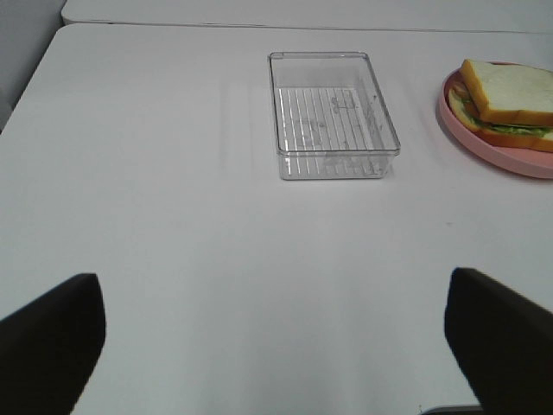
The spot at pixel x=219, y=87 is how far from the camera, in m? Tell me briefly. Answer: The spot at pixel x=219, y=87 sits 0.586 m from the camera.
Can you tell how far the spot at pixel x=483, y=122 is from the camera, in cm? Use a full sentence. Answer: The distance between the lens and the spot at pixel x=483, y=122 is 52.1 cm.
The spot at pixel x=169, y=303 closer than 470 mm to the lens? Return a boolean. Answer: true
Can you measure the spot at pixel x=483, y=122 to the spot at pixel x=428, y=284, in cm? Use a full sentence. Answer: In the real scene, the spot at pixel x=483, y=122 and the spot at pixel x=428, y=284 are separated by 23.5 cm, point to point.
